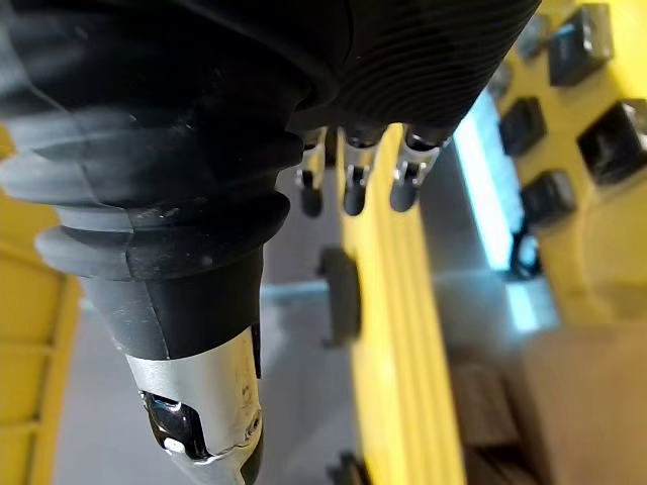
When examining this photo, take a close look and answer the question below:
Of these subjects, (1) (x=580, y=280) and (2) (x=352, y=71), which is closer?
(2) (x=352, y=71)

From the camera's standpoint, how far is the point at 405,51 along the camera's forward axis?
0.225 ft

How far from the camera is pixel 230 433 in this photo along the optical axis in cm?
8.5

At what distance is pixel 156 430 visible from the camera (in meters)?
0.081

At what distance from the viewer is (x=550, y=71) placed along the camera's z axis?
1.967ft

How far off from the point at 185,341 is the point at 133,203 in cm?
3.2

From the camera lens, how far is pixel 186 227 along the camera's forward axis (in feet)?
0.180

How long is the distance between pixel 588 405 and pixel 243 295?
565 millimetres

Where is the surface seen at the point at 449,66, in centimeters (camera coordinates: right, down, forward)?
(3.3, -4.6, 7.5)

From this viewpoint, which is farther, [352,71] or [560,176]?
[560,176]

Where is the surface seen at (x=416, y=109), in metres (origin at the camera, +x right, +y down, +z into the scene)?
(0.028, -0.041, 0.088)

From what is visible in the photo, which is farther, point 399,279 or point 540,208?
point 540,208

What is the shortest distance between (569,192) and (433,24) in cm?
72.7

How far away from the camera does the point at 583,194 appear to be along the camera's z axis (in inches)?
22.81

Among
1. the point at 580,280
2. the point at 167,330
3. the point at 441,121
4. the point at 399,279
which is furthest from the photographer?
the point at 580,280

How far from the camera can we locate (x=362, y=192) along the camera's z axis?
0.181 meters

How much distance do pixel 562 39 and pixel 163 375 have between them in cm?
82.3

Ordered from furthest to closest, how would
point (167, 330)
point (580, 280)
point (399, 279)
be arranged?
point (580, 280) > point (399, 279) > point (167, 330)

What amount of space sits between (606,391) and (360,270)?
0.385 metres

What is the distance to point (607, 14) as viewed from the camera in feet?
1.652

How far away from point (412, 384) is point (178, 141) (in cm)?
33.6

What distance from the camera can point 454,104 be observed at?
89 mm

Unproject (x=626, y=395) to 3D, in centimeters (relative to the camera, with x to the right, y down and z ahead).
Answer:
(43.7, 20.1, 42.2)
